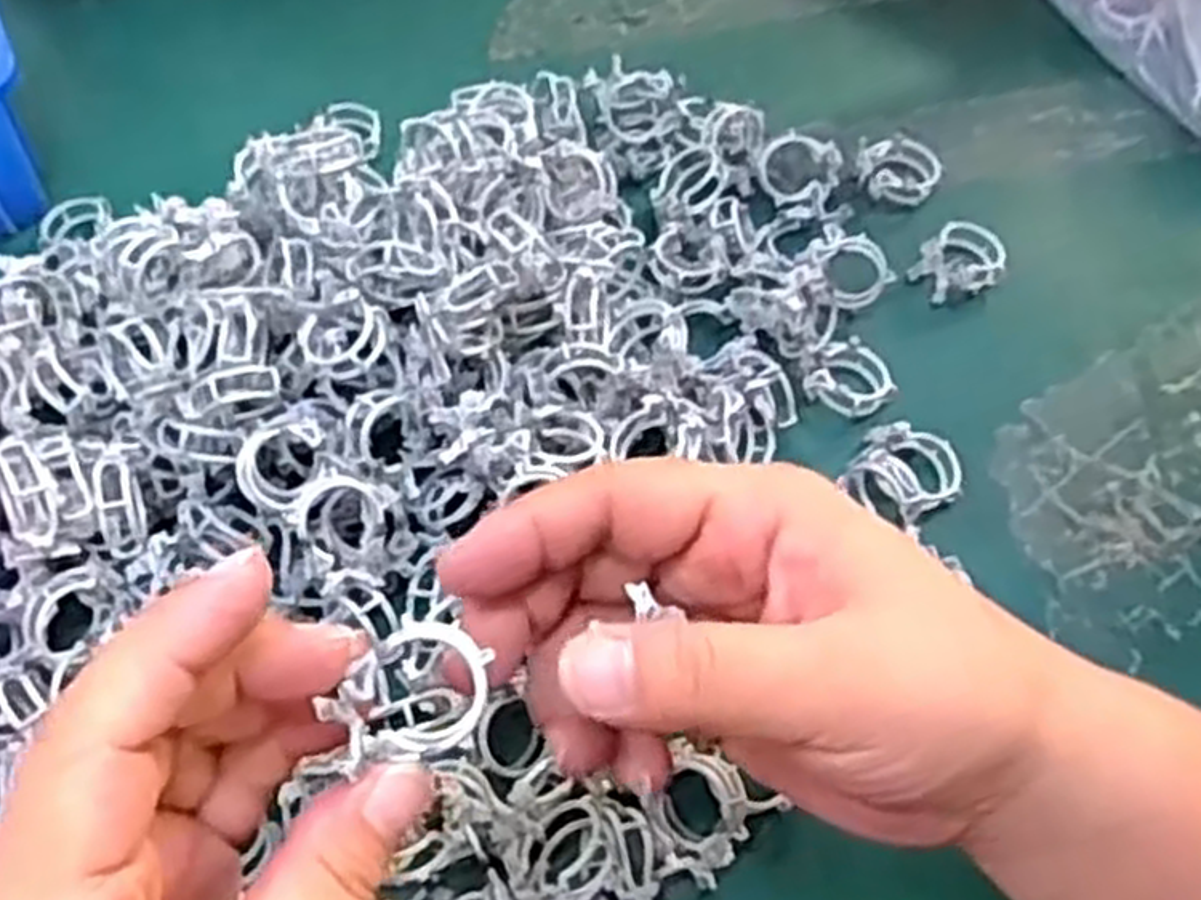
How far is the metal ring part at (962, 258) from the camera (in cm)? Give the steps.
Edge pixels: (929, 301), (1000, 240)
Actual size ≈ 3.3 cm
Apparent size = √((1000 − 929)² + (301 − 240)²) = 94 px
Focal length ≈ 1190 px
Distance from the camera = focal length × actual size / apparent size = 1190 × 3.3 / 94 = 41.8 cm
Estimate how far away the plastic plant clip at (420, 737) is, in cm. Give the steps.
Edge pixels: (315, 703), (489, 703)
Actual size ≈ 3.3 cm
Apparent size = 489 − 315 = 174 px
Distance from the camera = focal length × actual size / apparent size = 1190 × 3.3 / 174 = 22.6 cm
